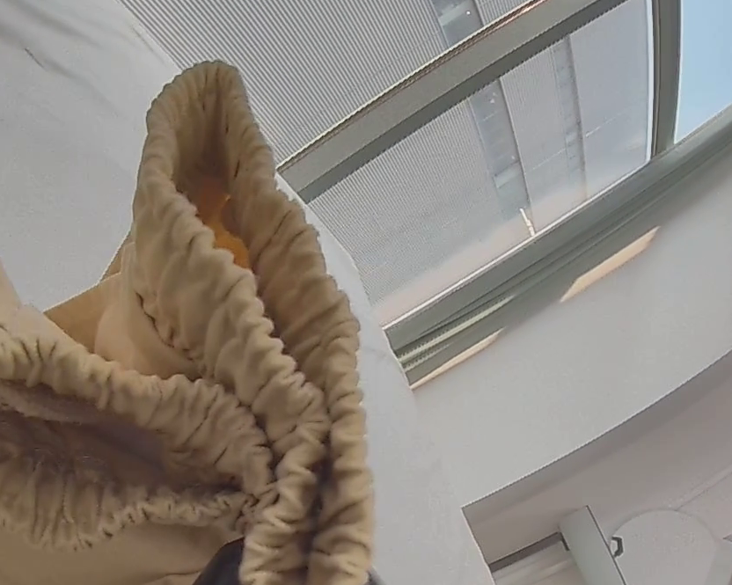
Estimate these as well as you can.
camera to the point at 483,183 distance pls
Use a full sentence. The point at 483,183 sits 70 in from the camera.
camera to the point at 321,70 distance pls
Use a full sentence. The point at 321,70 sits 50 in from the camera.
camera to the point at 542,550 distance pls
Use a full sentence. The point at 542,550 sits 82 in from the camera.
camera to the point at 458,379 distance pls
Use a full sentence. The point at 458,379 sits 86 in from the camera.
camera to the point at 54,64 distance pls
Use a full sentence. The point at 54,64 sits 15 in from the camera.
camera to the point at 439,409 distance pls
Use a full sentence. The point at 439,409 sits 85 in from the camera.
